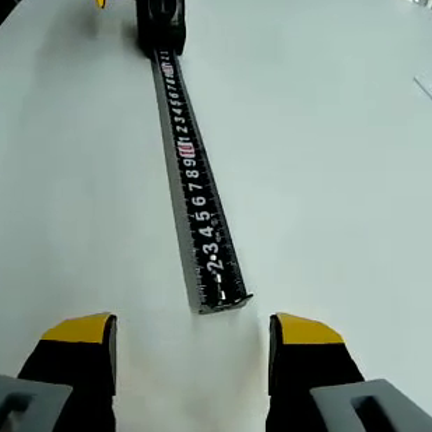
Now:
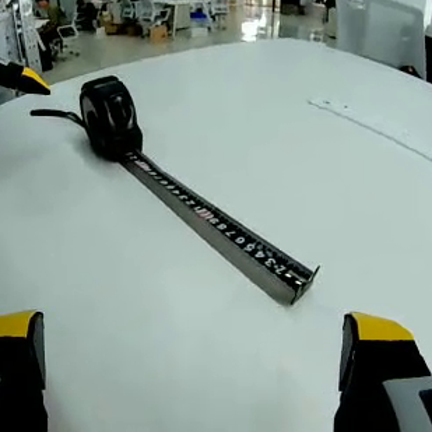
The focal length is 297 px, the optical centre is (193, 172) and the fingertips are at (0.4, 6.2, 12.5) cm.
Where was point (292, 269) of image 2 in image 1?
[227, 274]
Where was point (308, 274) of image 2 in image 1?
[239, 293]
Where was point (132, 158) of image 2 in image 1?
[162, 58]
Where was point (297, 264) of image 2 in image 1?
[236, 271]
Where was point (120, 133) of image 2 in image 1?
[163, 28]
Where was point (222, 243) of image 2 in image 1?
[178, 196]
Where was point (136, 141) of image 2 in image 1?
[177, 42]
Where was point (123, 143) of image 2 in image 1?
[162, 40]
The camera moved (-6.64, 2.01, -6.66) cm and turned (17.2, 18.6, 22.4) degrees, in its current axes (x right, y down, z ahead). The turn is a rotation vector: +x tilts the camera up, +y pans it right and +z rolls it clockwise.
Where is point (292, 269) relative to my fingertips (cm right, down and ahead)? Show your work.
Match in image 1: (227, 274)
Lens distortion: noticeable, but triangulation still works here
Without the rotation = (227, 274) rotated by (-17.2, -18.6, -22.4) degrees = (191, 380)
Disparity in y = 380 - 269 = 111 px
Pixels from centre = 380 - 172 = 208 px
Depth = (focal length × move down - pixels from centre × move ahead) / disparity = (297 × 2.01 - 208 × (-6.66)) / 111 = (596.97 - (-1385.28)) / 111 = 1982.25 / 111 = 17.9 cm
Right of the camera ≈ 6.5 cm
Down from the camera ≈ 6.4 cm
Offset = (right, down, depth) - fingertips = (6.5, 6.4, 17.9) - (0.4, 6.2, 12.5) = (6.1, 0.2, 5.4) cm
Would the fingertips close on that exact spot? no
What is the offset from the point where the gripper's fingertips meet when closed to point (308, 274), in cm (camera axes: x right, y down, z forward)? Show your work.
Match in image 1: (239, 293)
Lens distortion: noticeable, but triangulation still works here
Without the rotation = (239, 293) rotated by (-17.2, -18.6, -22.4) degrees = (212, 395)
Disparity in y = 395 - 274 = 121 px
Pixels from centre = 395 - 172 = 223 px
Depth = (focal length × move down - pixels from centre × move ahead) / disparity = (297 × 2.01 - 223 × (-6.66)) / 121 = (596.97 - (-1485.18)) / 121 = 2082.15 / 121 = 17.2 cm
Right of the camera ≈ 7.4 cm
Down from the camera ≈ 6.6 cm
Offset = (right, down, depth) - fingertips = (7.4, 6.6, 17.2) - (0.4, 6.2, 12.5) = (7.0, 0.4, 4.7) cm
Would the fingertips close on that exact spot? no
